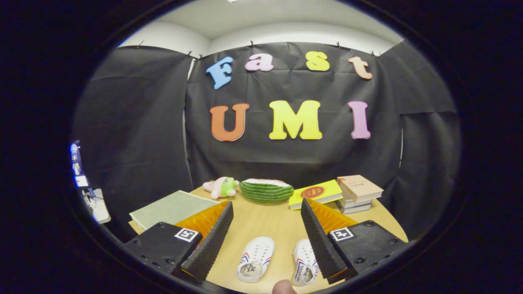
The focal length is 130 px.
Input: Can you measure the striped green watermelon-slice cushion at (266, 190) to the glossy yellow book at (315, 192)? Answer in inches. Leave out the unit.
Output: 10.1
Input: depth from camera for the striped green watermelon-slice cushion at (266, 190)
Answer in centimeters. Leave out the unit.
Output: 62.1
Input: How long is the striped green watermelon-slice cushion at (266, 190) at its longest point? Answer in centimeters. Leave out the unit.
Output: 28.1
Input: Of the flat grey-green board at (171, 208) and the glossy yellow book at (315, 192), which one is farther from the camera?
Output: glossy yellow book
